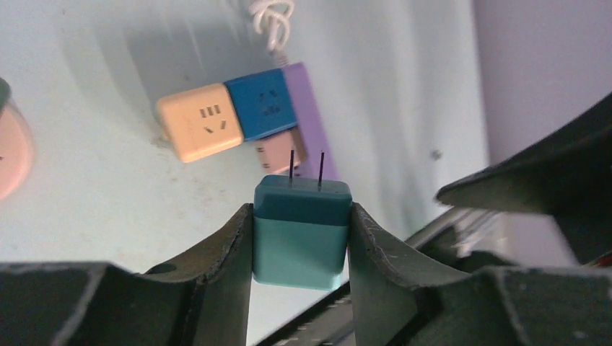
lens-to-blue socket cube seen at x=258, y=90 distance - 29 centimeters
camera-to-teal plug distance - 13 centimeters
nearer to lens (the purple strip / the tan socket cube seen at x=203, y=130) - The tan socket cube
